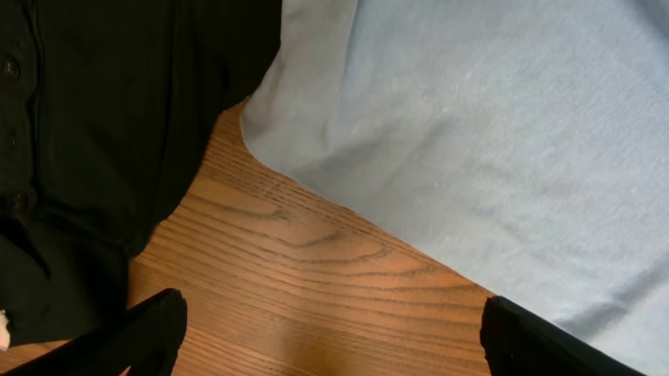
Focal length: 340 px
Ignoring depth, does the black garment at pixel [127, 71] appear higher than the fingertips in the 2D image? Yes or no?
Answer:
yes
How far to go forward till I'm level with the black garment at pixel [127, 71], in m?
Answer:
0.110
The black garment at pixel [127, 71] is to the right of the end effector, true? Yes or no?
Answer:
no
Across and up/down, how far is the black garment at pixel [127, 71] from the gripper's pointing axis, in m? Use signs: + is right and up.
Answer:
-0.106, 0.050
